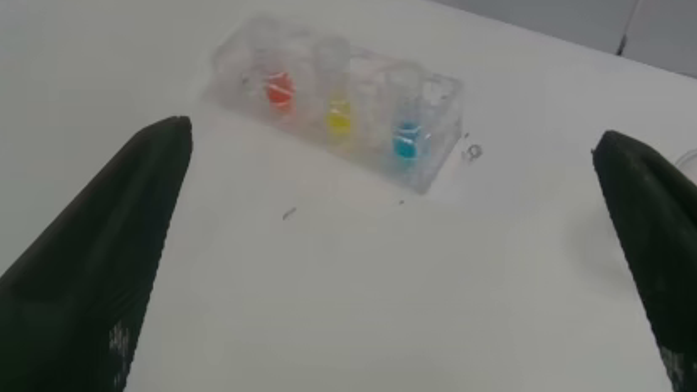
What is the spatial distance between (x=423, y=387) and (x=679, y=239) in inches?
13.81

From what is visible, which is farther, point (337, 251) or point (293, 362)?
point (337, 251)

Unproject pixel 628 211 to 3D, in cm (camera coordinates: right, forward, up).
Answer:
(5.4, 10.6, -0.3)

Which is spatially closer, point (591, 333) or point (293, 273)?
point (591, 333)

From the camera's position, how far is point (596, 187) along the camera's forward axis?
49.0 centimetres

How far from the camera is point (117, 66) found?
65.7 centimetres

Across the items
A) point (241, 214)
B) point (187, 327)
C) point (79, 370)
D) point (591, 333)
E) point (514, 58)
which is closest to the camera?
point (79, 370)

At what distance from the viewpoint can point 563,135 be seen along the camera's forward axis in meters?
0.53

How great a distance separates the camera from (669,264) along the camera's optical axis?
0.303 feet

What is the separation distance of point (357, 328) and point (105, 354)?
0.37 meters

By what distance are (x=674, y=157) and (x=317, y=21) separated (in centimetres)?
41.8

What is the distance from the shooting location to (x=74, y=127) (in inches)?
23.87

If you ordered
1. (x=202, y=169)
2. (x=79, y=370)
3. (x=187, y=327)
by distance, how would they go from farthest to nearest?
(x=202, y=169) → (x=187, y=327) → (x=79, y=370)

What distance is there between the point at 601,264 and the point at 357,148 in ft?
0.79

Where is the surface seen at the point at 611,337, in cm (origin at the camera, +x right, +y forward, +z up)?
(19.9, 41.8, -10.6)

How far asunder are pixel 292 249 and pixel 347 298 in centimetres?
6.9

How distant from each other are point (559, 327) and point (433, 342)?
98 millimetres

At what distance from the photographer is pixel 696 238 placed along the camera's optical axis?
0.289 ft

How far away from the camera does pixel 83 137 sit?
0.59 m

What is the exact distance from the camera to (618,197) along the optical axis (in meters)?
0.11

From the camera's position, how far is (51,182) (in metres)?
0.56

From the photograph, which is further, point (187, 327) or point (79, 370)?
point (187, 327)

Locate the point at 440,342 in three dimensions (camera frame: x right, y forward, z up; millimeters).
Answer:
(71, 430, -113)
